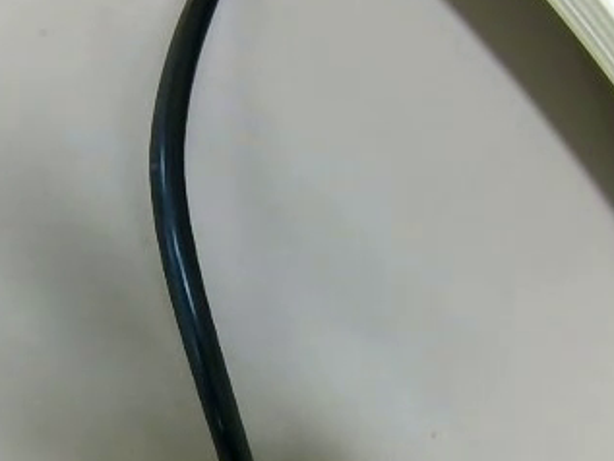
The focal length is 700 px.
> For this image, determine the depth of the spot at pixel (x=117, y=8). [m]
0.160 m
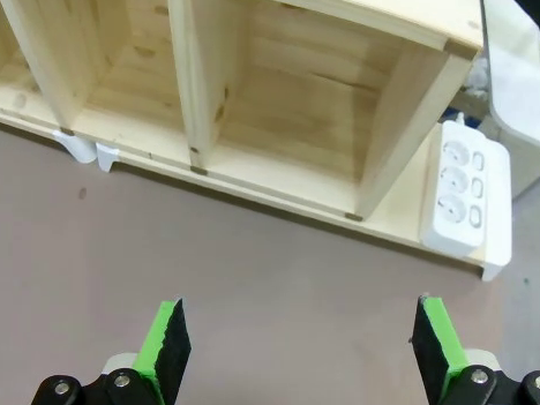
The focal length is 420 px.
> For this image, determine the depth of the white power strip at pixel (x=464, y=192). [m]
0.475 m
